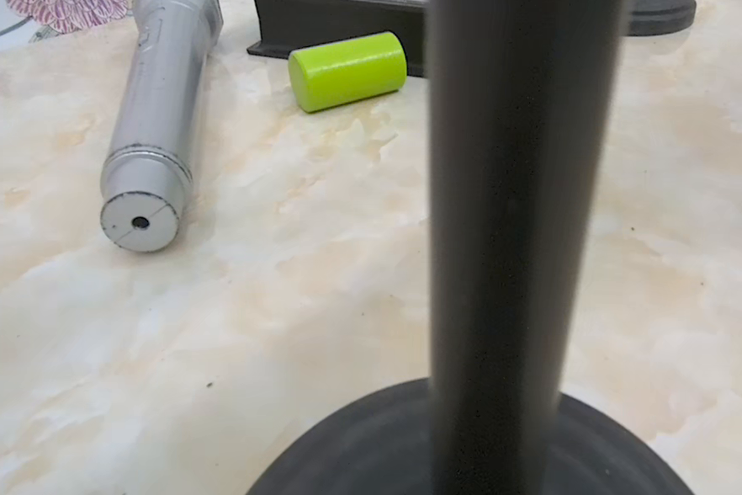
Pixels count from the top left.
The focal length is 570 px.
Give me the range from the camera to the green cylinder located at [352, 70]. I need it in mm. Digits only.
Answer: 304
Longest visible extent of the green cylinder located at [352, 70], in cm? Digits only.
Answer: 6.3
